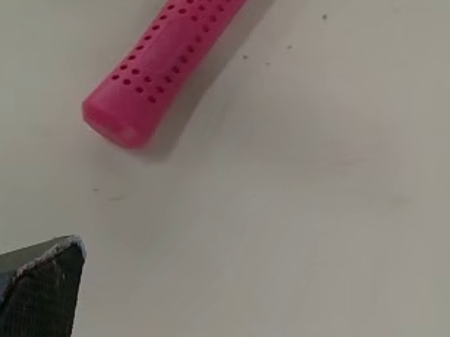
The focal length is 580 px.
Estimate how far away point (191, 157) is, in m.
0.186
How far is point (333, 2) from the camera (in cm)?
20.8
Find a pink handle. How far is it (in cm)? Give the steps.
Pixel: (126, 107)
Opposite edges: (164, 7), (212, 46)
Size in the image = sqrt((212 - 164)**2 + (46 - 7)**2) = 62 px
Physical size ~ 2.0 cm
Distance = focal length * physical size / size in the image = 580 * 2.0 / 62 = 18.7 cm
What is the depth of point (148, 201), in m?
0.180
